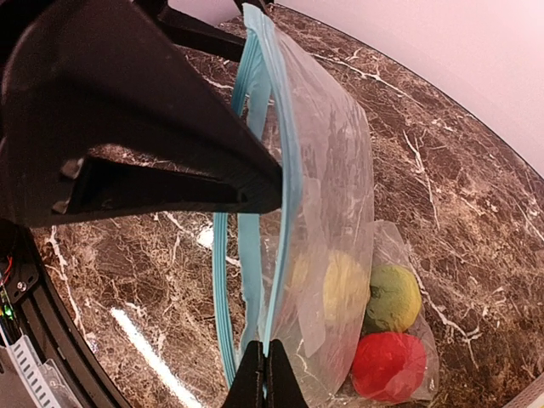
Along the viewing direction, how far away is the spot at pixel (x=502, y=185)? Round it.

37 centimeters.

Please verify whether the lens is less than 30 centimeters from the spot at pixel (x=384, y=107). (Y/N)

N.

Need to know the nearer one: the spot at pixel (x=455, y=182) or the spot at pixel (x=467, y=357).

The spot at pixel (x=467, y=357).

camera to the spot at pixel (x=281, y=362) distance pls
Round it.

8 centimeters.

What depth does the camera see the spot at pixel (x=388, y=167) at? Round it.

39 centimeters.

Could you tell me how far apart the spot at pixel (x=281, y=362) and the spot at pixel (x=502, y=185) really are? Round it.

50 centimeters.

